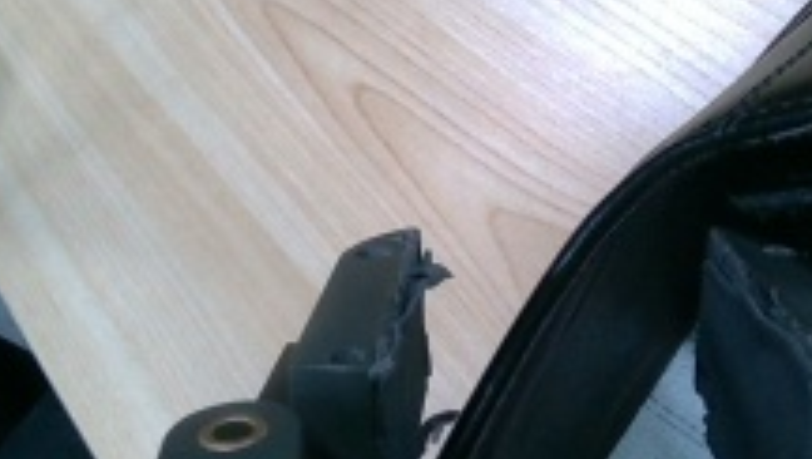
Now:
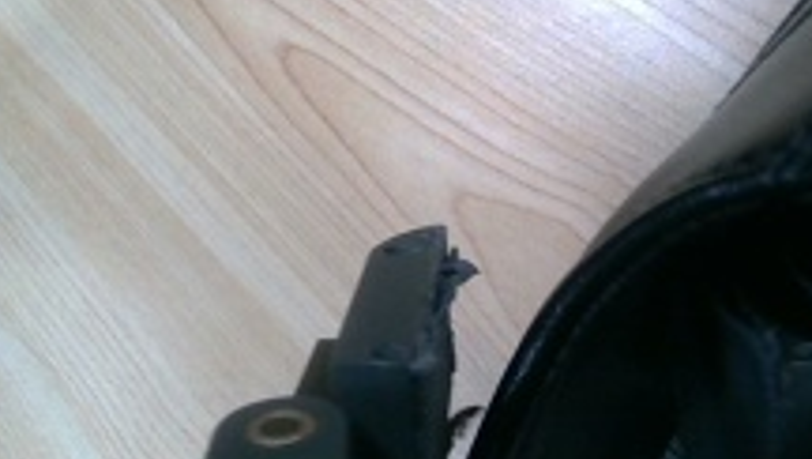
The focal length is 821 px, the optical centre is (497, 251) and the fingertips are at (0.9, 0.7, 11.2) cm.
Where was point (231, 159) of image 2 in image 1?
[305, 175]
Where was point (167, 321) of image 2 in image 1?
[239, 306]
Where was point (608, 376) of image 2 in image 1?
[601, 327]
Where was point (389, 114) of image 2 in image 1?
[441, 144]
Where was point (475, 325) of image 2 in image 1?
[500, 317]
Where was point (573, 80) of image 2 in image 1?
[592, 122]
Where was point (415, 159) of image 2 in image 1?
[459, 181]
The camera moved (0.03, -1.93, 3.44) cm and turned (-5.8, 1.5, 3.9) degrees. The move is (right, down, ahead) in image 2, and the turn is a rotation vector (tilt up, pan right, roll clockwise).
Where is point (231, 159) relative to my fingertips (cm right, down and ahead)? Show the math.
In image 1: (305, 175)
Lens distortion: small
Corrected for the turn = (305, 175) rotated by (5.8, -1.5, -3.9) degrees = (272, 104)
Parallax in y = 104 - 159 = -55 px
Pixels from centre = 104 - 251 = -147 px
Depth = (focal length * move down - pixels from centre * move ahead) / parallax = (821 * (-1.93) - (-147) * 3.44) / (-55) = (-1584.53 - (-505.68)) / (-55) = -1078.85 / (-55) = 19.6 cm
Right of the camera = (x - centre x) * depth / focal length = (231 - 497) * 19.6 / 821 = -6.4 cm
Down from the camera = (y - centre y) * depth / focal length = (159 - 251) * 19.6 / 821 = -2.2 cm
From the fingertips = (right, down, depth) - fingertips = (-6.4, -2.2, 19.6) - (0.9, 0.7, 11.2) = (-7.3, -2.9, 8.4) cm
Would the fingertips close on that exact spot? no
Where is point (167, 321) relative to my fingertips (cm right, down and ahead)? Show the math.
In image 1: (239, 306)
Lens distortion: small
Corrected for the turn = (239, 306) rotated by (5.8, -1.5, -3.9) degrees = (217, 241)
Parallax in y = 241 - 321 = -80 px
Pixels from centre = 241 - 251 = -10 px
Depth = (focal length * move down - pixels from centre * move ahead) / parallax = (821 * (-1.93) - (-10) * 3.44) / (-80) = (-1584.53 - (-34.4)) / (-80) = -1550.13 / (-80) = 19.4 cm
Right of the camera = (x - centre x) * depth / focal length = (167 - 497) * 19.4 / 821 = -7.8 cm
Down from the camera = (y - centre y) * depth / focal length = (321 - 251) * 19.4 / 821 = 1.7 cm
From the fingertips = (right, down, depth) - fingertips = (-7.8, 1.7, 19.4) - (0.9, 0.7, 11.2) = (-8.7, 1.0, 8.2) cm
Would the fingertips close on that exact spot? no
